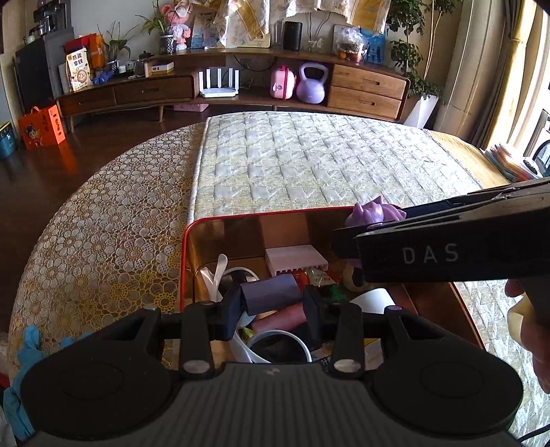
closer to camera: the toy at (375, 213) or the white ridged block at (296, 260)? Use a full sentence. Between the toy at (375, 213) and the white ridged block at (296, 260), the lens is nearest to the toy.
I'd like to know which is nearer the camera: the TV cabinet at (241, 86) or the red-rimmed metal tin at (193, 237). Use a full sentence. Checking the TV cabinet at (241, 86) against the red-rimmed metal tin at (193, 237), the one with less depth is the red-rimmed metal tin.
camera to the pink roll at (280, 318) distance pls
Answer in metres. Use a full sentence. From where the picture was taken, the pink roll at (280, 318) is about 0.164 m away.
what is distance of the purple block at (270, 292) to the camera
Answer in metres. Use a full sentence. In camera coordinates, the purple block at (270, 292) has a depth of 0.141 m.
I need the length of the white ridged block at (296, 260). Answer in metres. Use a full sentence. Measured end to end, the white ridged block at (296, 260) is approximately 0.043 m.
